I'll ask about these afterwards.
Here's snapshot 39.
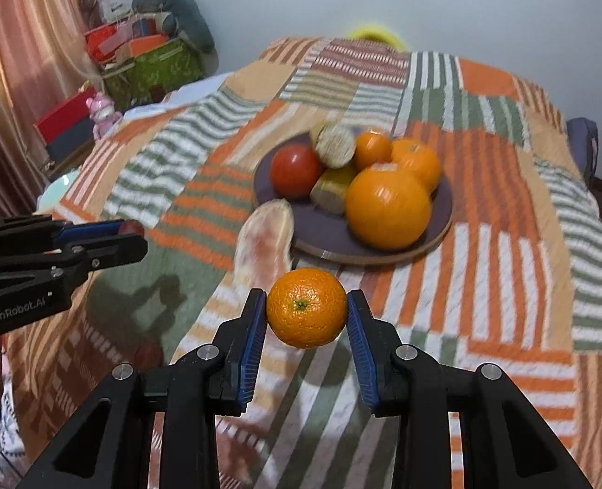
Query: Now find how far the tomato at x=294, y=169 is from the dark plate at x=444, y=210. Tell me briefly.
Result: The distance is about 5in.
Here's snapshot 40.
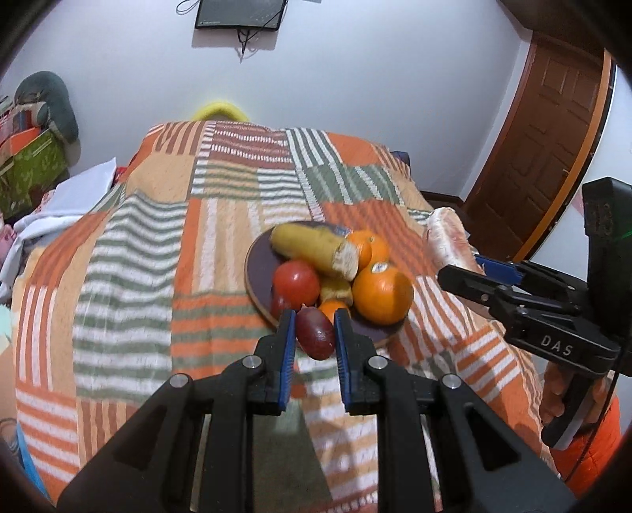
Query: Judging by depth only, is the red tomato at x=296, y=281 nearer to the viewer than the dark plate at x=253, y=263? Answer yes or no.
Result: Yes.
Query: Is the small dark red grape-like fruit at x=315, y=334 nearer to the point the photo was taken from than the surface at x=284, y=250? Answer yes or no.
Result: Yes.
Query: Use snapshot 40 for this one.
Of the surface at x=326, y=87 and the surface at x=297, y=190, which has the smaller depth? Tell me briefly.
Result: Pretty sure it's the surface at x=297, y=190.
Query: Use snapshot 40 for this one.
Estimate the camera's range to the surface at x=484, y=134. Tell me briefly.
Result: That's 61in.
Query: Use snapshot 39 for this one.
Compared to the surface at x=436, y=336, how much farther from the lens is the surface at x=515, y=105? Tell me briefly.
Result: 6in, approximately.
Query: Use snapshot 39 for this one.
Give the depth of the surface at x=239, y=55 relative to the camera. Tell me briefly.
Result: It's roughly 52in from the lens.
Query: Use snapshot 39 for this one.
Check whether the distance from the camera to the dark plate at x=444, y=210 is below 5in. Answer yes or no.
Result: No.
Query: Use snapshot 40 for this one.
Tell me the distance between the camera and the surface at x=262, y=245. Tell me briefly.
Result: That's 11in.
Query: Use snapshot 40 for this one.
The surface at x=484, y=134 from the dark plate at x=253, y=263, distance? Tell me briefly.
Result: I get 89in.
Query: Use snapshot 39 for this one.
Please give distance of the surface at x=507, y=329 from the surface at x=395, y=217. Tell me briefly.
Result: approx 5in
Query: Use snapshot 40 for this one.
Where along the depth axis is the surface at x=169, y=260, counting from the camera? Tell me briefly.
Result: 10in or so.
